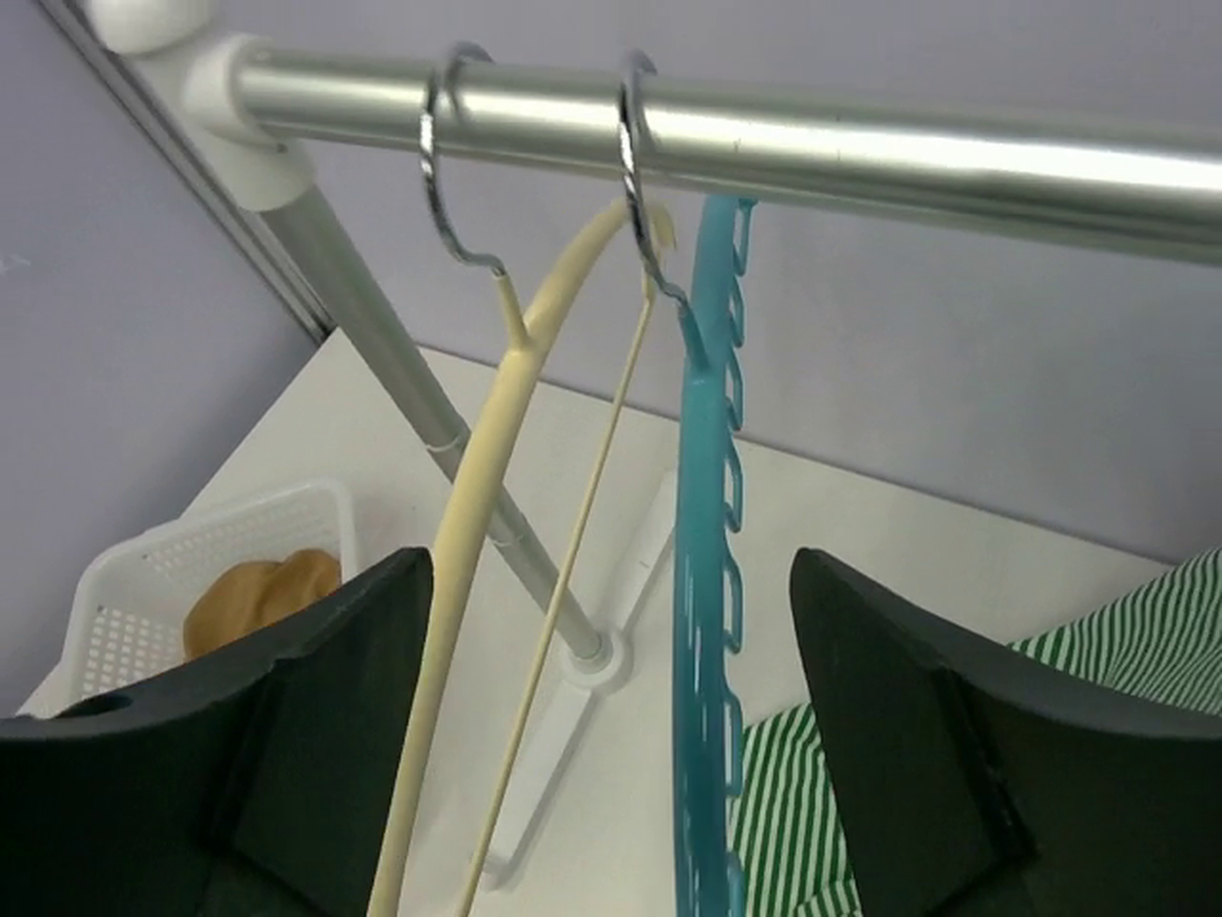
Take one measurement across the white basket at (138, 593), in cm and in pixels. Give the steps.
True size ~ 26.8 cm
Edge pixels: (65, 643), (352, 508)
Size in the image = sqrt((352 - 65)**2 + (643 - 508)**2) = 317 px
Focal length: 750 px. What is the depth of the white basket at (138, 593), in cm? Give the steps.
Depth = focal length * true size / size in the image = 750 * 26.8 / 317 = 63.4 cm
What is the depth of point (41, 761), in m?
0.048
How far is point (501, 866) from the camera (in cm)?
54.3
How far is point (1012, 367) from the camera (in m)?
0.485
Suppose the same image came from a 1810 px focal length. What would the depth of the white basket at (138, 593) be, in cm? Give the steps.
Depth = focal length * true size / size in the image = 1810 * 26.8 / 317 = 153.0 cm
